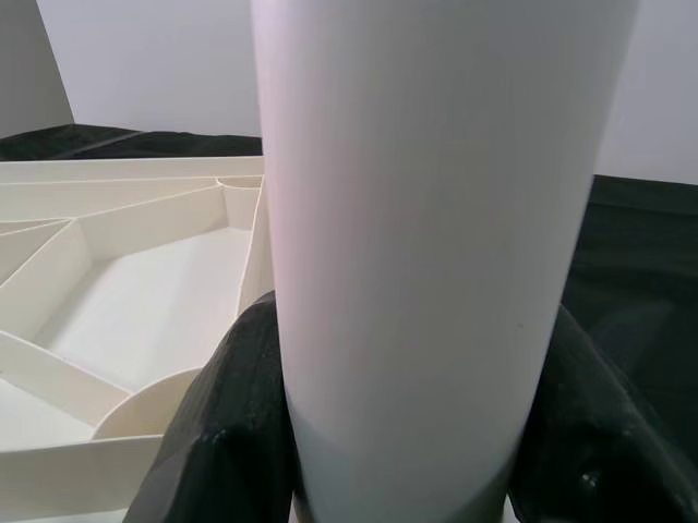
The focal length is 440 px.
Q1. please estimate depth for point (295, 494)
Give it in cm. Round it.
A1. 7cm

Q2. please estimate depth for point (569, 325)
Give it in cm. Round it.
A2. 7cm

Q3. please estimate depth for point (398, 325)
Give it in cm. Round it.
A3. 5cm

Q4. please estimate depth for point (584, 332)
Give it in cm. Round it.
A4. 7cm

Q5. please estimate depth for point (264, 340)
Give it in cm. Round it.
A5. 7cm

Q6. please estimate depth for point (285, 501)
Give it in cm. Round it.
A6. 6cm

